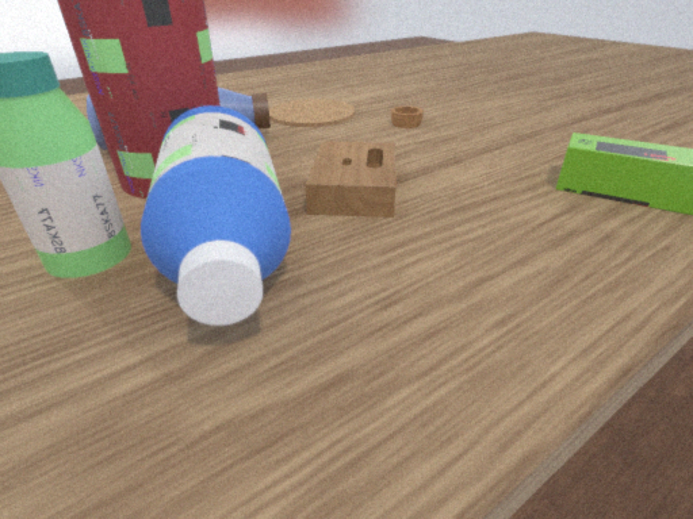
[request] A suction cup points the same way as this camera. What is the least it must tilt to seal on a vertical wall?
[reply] Approx. 34 deg
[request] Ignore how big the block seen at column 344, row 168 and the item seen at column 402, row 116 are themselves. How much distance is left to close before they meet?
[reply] Approx. 4.0 in
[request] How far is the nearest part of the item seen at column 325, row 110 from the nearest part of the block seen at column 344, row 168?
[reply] Approx. 4.1 in
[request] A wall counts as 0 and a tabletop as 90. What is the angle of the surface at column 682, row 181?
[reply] Approx. 0 deg
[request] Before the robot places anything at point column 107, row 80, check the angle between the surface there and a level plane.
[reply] Approx. 89 deg
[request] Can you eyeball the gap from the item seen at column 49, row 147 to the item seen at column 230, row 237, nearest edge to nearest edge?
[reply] Approx. 0.8 in
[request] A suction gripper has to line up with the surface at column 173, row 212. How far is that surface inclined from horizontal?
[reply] Approx. 48 deg
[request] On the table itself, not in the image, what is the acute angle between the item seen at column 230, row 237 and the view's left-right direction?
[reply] Approx. 75 deg
